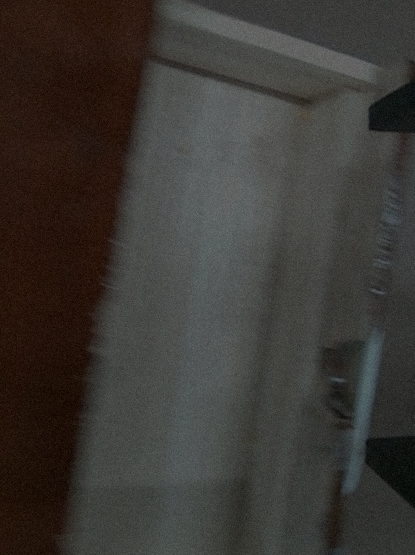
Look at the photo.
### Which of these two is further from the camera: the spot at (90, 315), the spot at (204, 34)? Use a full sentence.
Out of the spot at (90, 315) and the spot at (204, 34), the one further from the camera is the spot at (204, 34).

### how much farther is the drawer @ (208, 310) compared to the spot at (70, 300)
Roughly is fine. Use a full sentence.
Along the optical axis, the drawer @ (208, 310) is offset behind the spot at (70, 300) by 119mm.

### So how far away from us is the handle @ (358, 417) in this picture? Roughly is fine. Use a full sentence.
Relative to the camera, the handle @ (358, 417) sits at a depth of 269mm.

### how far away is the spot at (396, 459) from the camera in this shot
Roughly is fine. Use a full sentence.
From the viewpoint of this photo, the spot at (396, 459) is 140mm away.

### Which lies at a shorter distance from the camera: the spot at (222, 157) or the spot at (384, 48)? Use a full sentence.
Between the spot at (222, 157) and the spot at (384, 48), the one more in the foreground is the spot at (222, 157).

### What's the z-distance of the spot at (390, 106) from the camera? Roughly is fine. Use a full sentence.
From the viewpoint of this photo, the spot at (390, 106) is 133mm away.

